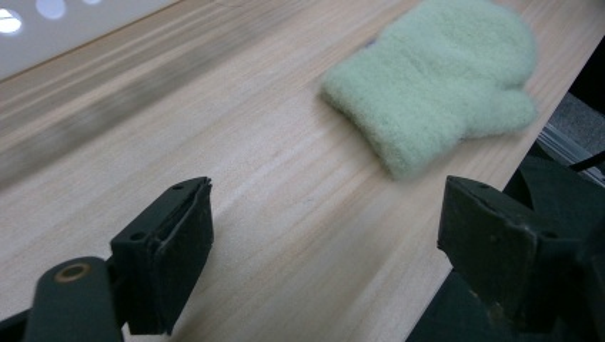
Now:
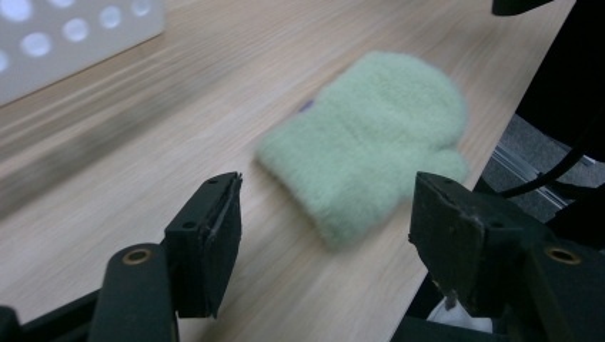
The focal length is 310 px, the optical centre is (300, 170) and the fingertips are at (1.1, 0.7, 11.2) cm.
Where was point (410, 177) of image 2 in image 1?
[476, 111]
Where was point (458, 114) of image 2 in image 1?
[528, 53]
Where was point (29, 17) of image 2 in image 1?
out of view
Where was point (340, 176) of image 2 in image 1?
[406, 106]
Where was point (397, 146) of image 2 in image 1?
[463, 81]
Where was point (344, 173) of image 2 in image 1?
[410, 103]
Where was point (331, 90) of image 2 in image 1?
[395, 27]
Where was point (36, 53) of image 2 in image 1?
out of view
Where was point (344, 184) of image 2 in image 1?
[410, 113]
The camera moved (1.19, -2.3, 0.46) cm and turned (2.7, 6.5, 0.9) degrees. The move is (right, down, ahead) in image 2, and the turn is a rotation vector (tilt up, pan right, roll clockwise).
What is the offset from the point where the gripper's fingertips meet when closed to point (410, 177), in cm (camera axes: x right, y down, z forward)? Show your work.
In image 1: (476, 111)
Lens distortion: small
Without the rotation = (476, 111) rotated by (-2.7, -6.5, -0.9) degrees = (430, 126)
Disparity in y = 126 − 177 = -51 px
Pixels from centre = 126 − 170 = -44 px
Depth = (focal length × move down − pixels from centre × move ahead) ÷ disparity = (310 × (-2.3) − (-44) × 0.46) ÷ (-51) = (-713 − (-20.24)) ÷ (-51) = -692.76 ÷ (-51) = 13.6 cm
Right of the camera = (x − centre x) × depth ÷ focal length = (410 − 300) × 13.6 ÷ 310 = 4.8 cm
Down from the camera = (y − centre y) × depth ÷ focal length = (177 − 170) × 13.6 ÷ 310 = 0.3 cm
Offset = (right, down, depth) − fingertips = (4.8, 0.3, 13.6) − (1.1, 0.7, 11.2) = (3.7, -0.4, 2.4) cm
Between the fingers? no
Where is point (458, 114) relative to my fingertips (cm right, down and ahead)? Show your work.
In image 1: (528, 53)
Lens distortion: small
Without the rotation = (528, 53) rotated by (-2.7, -6.5, -0.9) degrees = (473, 74)
Disparity in y = 74 − 114 = -40 px
Pixels from centre = 74 − 170 = -96 px
Depth = (focal length × move down − pixels from centre × move ahead) ÷ disparity = (310 × (-2.3) − (-96) × 0.46) ÷ (-40) = (-713 − (-44.16)) ÷ (-40) = -668.84 ÷ (-40) = 16.7 cm
Right of the camera = (x − centre x) × depth ÷ focal length = (458 − 300) × 16.7 ÷ 310 = 8.5 cm
Down from the camera = (y − centre y) × depth ÷ focal length = (114 − 170) × 16.7 ÷ 310 = -3.0 cm
Offset = (right, down, depth) − fingertips = (8.5, -3.0, 16.7) − (1.1, 0.7, 11.2) = (7.4, -3.7, 5.5) cm
Between the fingers? no
